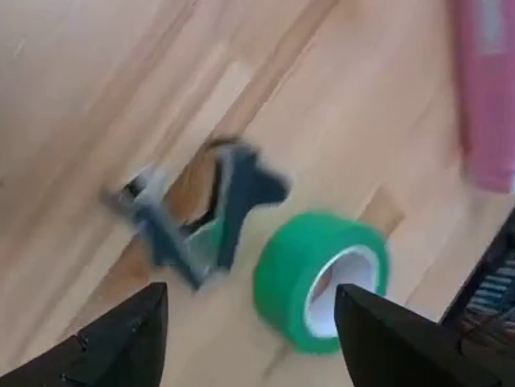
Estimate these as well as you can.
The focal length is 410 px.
Trading the positions of the green tape roll at (320,277) and the dark staple remover at (203,222), which of them, the green tape roll at (320,277) or the dark staple remover at (203,222), moves to the right?
the dark staple remover
From the camera's view, a person staring at the green tape roll at (320,277) hears 'look at the dark staple remover at (203,222)'. Which way do they turn, right or left?
left
